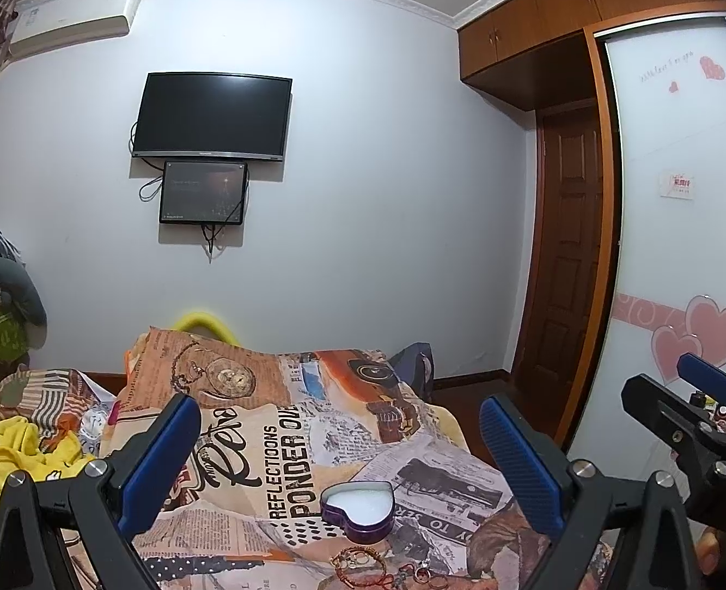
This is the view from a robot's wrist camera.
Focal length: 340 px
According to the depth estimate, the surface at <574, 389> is 4 feet from the camera.
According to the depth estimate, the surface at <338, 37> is 5 feet from the camera.
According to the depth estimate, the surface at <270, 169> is 5 feet from the camera.
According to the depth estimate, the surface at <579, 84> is 5 feet from the camera.
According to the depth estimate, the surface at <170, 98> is 4 feet from the camera.
